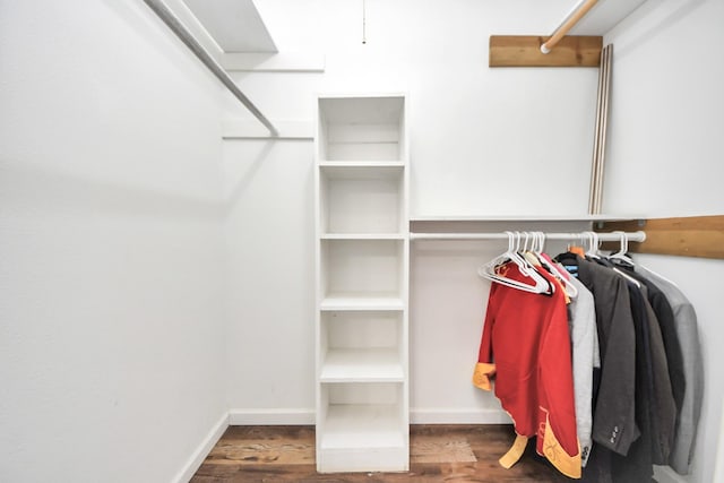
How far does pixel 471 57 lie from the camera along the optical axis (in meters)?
1.61

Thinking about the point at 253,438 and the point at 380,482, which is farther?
the point at 253,438

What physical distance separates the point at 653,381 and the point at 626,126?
1.26m

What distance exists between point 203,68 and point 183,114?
361mm

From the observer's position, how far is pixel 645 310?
1087 mm

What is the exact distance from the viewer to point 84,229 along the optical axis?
0.84 m

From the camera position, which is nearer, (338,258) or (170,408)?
(170,408)

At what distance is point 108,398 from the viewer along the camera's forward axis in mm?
903

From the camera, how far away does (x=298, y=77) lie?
1.61m

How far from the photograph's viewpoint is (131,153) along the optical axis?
1.01m

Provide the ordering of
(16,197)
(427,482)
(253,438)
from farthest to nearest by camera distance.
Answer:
(253,438) → (427,482) → (16,197)

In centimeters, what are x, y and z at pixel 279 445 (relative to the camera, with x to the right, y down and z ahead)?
(-46, 114, 154)

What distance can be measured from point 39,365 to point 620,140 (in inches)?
99.8

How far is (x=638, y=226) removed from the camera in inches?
53.6

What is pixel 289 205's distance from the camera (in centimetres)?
165

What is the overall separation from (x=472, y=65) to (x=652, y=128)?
0.95m

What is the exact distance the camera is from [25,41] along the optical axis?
2.30 feet

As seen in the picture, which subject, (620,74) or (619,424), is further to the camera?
(620,74)

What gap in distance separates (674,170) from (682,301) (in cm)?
58

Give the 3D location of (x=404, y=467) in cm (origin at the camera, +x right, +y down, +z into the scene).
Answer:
(21, 114, 138)

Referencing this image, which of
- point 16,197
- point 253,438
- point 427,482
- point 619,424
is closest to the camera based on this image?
point 16,197

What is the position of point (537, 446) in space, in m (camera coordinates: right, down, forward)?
(0.77, 0.90, 1.20)

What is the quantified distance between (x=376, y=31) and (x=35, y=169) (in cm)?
165
